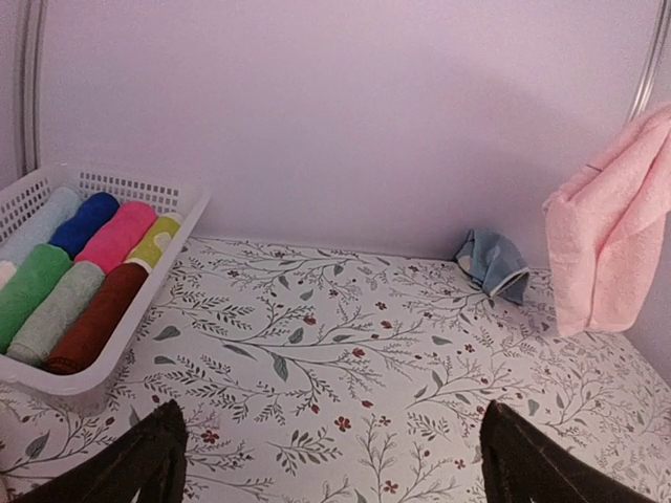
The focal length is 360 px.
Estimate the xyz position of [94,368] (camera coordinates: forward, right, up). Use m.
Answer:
(0.187, -0.153, -0.078)

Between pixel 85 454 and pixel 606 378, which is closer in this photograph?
pixel 85 454

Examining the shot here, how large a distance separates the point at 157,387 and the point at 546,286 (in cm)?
77.6

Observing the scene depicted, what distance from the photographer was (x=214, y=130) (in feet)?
1.570

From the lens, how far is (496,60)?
1.682 ft

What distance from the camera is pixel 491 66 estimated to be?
0.517 m

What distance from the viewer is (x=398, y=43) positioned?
1.540 feet

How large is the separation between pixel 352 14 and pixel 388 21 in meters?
0.055

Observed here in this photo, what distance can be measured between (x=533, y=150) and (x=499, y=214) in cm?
15.3

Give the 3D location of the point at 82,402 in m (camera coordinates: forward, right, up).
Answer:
(0.210, -0.191, -0.119)

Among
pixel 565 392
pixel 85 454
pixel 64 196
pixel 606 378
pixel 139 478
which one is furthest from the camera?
pixel 606 378

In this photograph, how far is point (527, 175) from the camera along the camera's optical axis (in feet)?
2.161

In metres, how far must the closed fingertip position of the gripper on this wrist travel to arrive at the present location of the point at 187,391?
0.268

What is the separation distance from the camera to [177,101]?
17.39 inches

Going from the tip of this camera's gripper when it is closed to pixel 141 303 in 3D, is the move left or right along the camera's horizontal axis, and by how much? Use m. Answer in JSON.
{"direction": "left", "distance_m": 0.150}

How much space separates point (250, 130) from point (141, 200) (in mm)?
186

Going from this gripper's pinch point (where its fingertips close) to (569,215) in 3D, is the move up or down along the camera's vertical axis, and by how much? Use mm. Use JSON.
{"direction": "up", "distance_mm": 94}

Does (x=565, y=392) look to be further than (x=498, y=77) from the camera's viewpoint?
No

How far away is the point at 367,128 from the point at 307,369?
0.364 m

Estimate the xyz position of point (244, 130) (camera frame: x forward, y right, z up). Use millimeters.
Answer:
(491, -127, 169)

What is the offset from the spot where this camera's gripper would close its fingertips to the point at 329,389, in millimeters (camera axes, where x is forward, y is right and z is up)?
(263, -3, -98)

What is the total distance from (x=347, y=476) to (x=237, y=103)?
47.4cm

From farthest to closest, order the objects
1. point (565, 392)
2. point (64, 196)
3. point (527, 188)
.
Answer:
point (527, 188)
point (565, 392)
point (64, 196)

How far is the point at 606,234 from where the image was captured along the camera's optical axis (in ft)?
1.350

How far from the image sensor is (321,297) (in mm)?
488

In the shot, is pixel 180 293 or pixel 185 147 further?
pixel 185 147

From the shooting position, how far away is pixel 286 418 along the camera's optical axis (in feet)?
1.020
